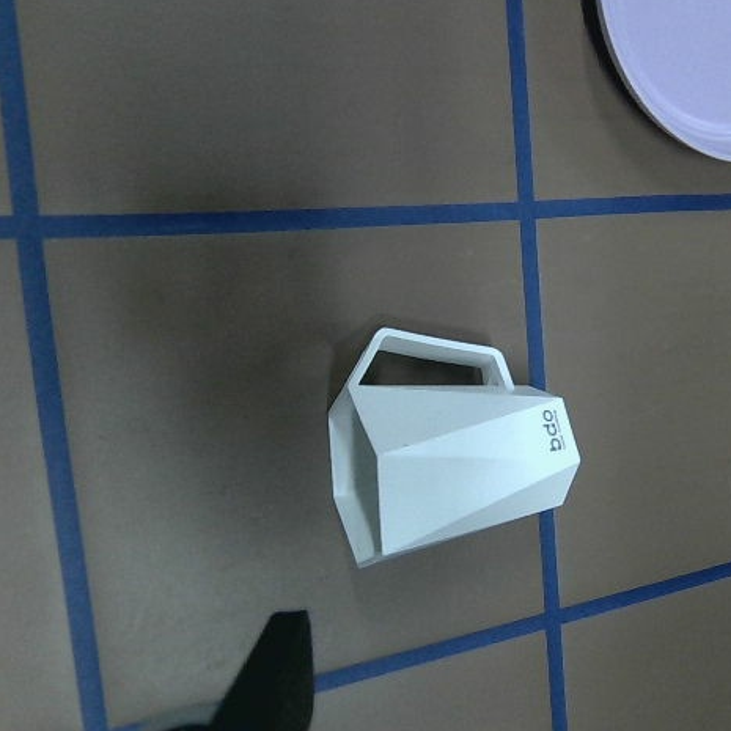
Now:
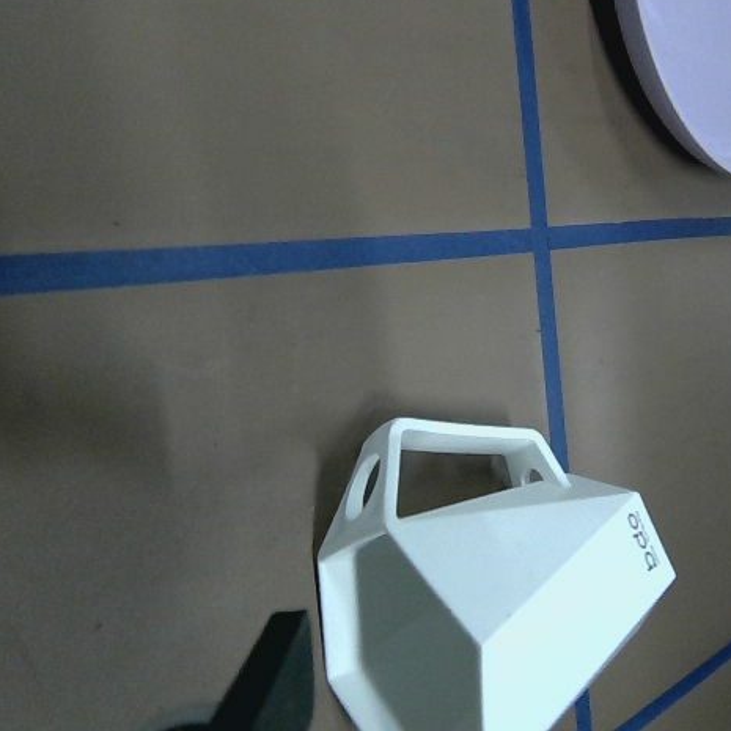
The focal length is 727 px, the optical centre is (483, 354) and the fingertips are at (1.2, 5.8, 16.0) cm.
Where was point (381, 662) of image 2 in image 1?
[362, 487]
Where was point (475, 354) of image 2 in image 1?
[462, 293]
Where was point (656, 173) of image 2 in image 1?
[650, 158]
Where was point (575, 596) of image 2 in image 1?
[472, 450]
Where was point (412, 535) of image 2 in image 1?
[363, 394]
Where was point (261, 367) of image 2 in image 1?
[297, 289]
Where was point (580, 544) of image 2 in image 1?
[488, 420]
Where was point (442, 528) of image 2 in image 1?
[388, 394]
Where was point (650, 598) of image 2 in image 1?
[548, 470]
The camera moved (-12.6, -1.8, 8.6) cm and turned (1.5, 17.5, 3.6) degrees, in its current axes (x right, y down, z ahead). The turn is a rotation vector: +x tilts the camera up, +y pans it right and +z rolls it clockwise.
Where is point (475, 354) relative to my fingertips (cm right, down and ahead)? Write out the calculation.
Same point in image 1: (462, 293)
Lens distortion: small
With the camera's turn undone = (462, 293) rotated by (-1.5, -17.5, -3.6) degrees = (227, 318)
Parallax in x = 227 - 475 = -248 px
Pixels from centre = 227 - 483 = -256 px
Depth = (focal length * move right - pixels from centre * move ahead) / parallax = (727 * (-12.6) - (-256) * 8.6) / (-248) = (-9160.2 - (-2201.6)) / (-248) = -6958.6 / (-248) = 28.1 cm
Right of the camera = (x - centre x) * depth / focal length = (475 - 483) * 28.1 / 727 = -0.3 cm
Down from the camera = (y - centre y) * depth / focal length = (354 - 354) * 28.1 / 727 = 0.0 cm
From the fingertips = (right, down, depth) - fingertips = (-0.3, 0.0, 28.1) - (1.2, 5.8, 16.0) = (-1.5, -5.8, 12.1) cm
Is that point where the fingertips would close? no
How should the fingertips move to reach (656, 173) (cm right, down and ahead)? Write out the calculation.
Same point in image 1: (650, 158)
Lens distortion: small
With the camera's turn undone = (650, 158) rotated by (-1.5, -17.5, -3.6) degrees = (413, 179)
Parallax in x = 413 - 656 = -243 px
Pixels from centre = 413 - 483 = -70 px
Depth = (focal length * move right - pixels from centre * move ahead) / parallax = (727 * (-12.6) - (-70) * 8.6) / (-243) = (-9160.2 - (-602)) / (-243) = -8558.2 / (-243) = 35.2 cm
Right of the camera = (x - centre x) * depth / focal length = (656 - 483) * 35.2 / 727 = 8.4 cm
Down from the camera = (y - centre y) * depth / focal length = (173 - 354) * 35.2 / 727 = -8.8 cm
From the fingertips = (right, down, depth) - fingertips = (8.4, -8.8, 35.2) - (1.2, 5.8, 16.0) = (7.2, -14.6, 19.2) cm
Is that point where the fingertips would close? no
